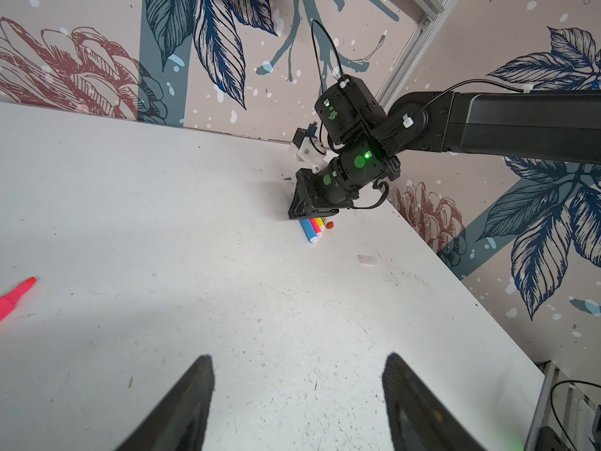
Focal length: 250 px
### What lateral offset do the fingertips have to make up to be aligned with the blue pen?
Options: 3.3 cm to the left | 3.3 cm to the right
3.3 cm to the right

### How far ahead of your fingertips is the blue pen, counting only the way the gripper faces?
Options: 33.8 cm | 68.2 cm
33.8 cm

